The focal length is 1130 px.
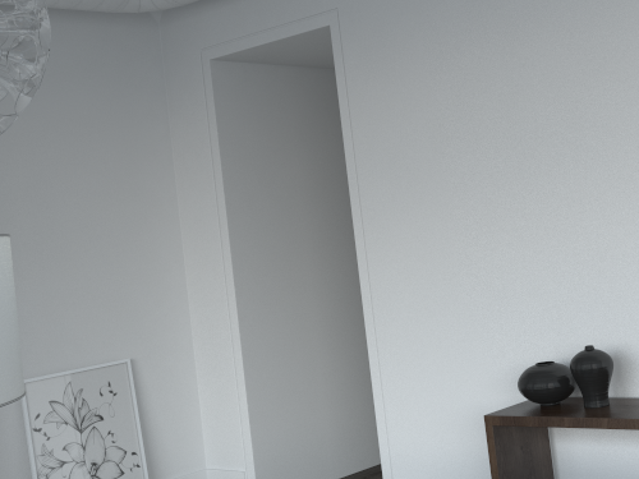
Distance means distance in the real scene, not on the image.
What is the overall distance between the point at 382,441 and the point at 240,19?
232 centimetres

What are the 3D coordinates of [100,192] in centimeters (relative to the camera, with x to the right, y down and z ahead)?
(-117, -26, 620)

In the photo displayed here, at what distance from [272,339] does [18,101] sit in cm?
404

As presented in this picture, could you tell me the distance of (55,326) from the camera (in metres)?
5.97

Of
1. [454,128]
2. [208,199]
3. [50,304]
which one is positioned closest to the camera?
[454,128]

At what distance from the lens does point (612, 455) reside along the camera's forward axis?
4.65 metres

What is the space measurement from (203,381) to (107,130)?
1493 millimetres

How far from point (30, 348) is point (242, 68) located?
189 cm

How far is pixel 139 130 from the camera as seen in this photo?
6407 mm

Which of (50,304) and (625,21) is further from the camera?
(50,304)

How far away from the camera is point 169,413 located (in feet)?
21.0

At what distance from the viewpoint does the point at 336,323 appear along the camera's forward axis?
6.79 meters

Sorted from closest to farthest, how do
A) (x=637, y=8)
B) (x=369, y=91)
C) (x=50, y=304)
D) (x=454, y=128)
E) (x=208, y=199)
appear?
(x=637, y=8) < (x=454, y=128) < (x=369, y=91) < (x=50, y=304) < (x=208, y=199)

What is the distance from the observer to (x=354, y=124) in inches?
217

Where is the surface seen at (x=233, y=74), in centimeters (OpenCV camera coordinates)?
(-48, -93, 638)

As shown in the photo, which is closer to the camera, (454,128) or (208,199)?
(454,128)

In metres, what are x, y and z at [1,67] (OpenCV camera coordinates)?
(-0.71, -0.39, 2.62)

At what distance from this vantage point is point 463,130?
5.04m

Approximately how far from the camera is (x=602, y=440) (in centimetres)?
468

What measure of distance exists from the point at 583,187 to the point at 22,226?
287 centimetres

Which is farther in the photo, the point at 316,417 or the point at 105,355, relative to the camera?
the point at 316,417

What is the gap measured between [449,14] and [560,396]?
1.77 meters

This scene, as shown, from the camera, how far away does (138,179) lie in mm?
6379
